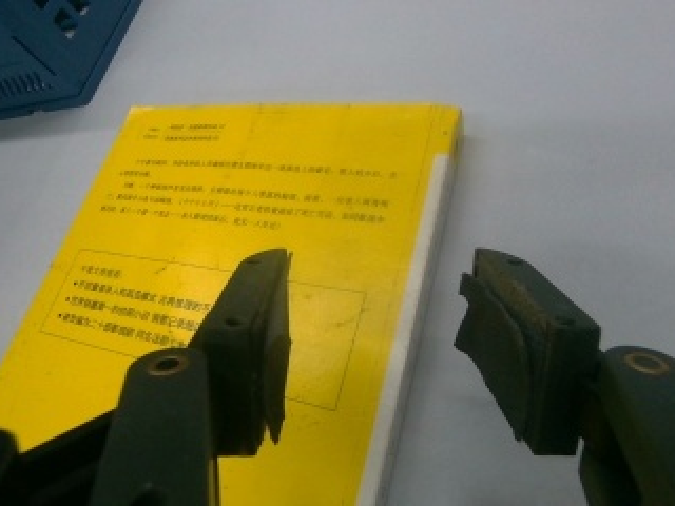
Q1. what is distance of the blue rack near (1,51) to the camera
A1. 24.0cm

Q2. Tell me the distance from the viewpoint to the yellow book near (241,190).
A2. 16.3cm

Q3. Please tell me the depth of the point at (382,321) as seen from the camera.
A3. 12.7cm

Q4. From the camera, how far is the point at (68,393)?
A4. 15.0cm

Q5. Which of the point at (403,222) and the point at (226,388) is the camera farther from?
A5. the point at (403,222)

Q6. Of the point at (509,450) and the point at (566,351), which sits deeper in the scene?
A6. the point at (509,450)

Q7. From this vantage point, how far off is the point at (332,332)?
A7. 13.0cm

